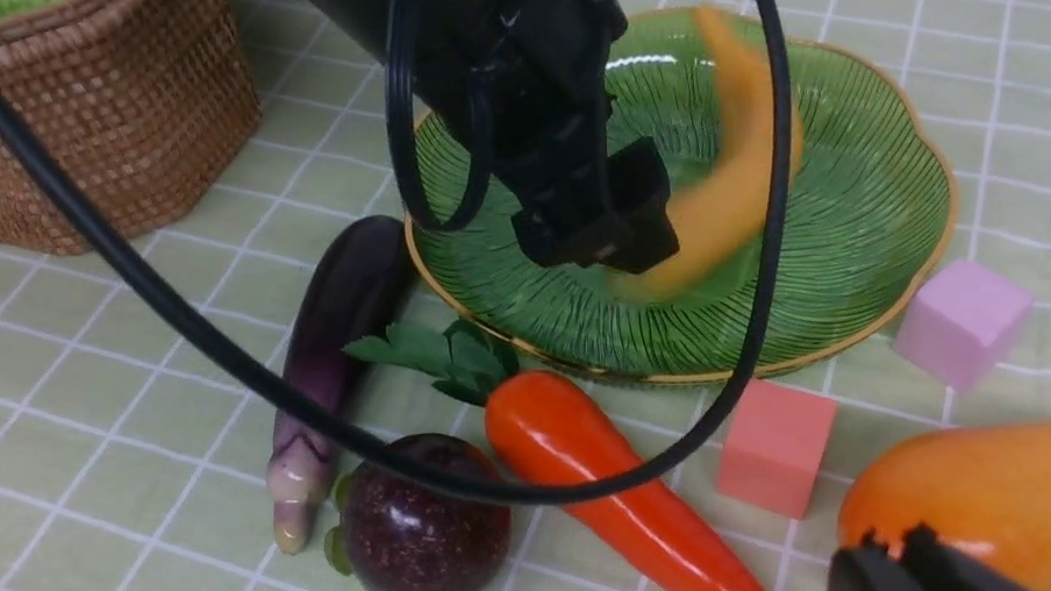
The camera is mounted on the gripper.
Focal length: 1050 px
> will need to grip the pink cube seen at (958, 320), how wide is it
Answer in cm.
approx. 4.5cm
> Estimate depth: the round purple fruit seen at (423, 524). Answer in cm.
approx. 35.9cm
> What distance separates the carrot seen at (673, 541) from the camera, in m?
approx. 0.383m
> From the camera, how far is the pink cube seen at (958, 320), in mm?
approx. 425mm
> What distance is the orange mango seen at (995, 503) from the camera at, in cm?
approx. 35.1cm
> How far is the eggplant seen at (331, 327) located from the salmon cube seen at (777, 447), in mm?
approx. 185mm
